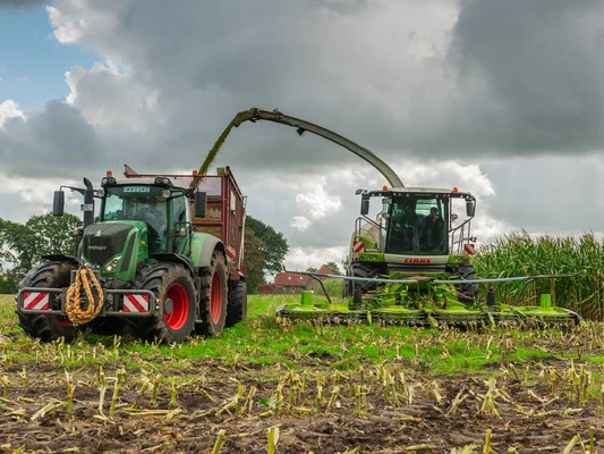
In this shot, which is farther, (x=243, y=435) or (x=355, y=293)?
(x=355, y=293)

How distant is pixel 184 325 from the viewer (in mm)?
9686

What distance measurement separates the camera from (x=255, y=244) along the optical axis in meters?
52.5

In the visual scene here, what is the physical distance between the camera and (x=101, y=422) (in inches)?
165

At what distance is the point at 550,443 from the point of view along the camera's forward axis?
3.92m

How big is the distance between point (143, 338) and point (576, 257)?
13.0 meters

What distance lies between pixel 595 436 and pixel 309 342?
5.72 meters

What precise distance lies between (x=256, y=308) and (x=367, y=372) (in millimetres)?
17749

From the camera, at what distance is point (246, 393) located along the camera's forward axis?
5.41 m

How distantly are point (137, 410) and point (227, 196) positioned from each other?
878 cm

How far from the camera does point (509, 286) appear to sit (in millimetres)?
19048

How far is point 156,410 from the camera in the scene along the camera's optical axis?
4.45 meters

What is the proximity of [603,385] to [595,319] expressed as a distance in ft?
45.3

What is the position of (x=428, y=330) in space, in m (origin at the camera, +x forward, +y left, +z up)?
(11.24, -2.02, -1.65)

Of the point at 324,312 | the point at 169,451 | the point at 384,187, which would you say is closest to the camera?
the point at 169,451

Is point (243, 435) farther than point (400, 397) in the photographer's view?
No

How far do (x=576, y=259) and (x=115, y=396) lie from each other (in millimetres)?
16101

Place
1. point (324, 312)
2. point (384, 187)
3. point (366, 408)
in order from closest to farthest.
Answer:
1. point (366, 408)
2. point (324, 312)
3. point (384, 187)

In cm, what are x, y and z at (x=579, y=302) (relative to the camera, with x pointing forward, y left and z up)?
(1764, -690, -187)

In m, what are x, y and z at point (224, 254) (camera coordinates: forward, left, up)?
(12.22, 1.34, -0.48)

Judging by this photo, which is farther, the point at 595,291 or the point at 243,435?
the point at 595,291

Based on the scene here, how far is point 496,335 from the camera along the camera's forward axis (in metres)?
10.5

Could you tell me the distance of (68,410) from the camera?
4.43m
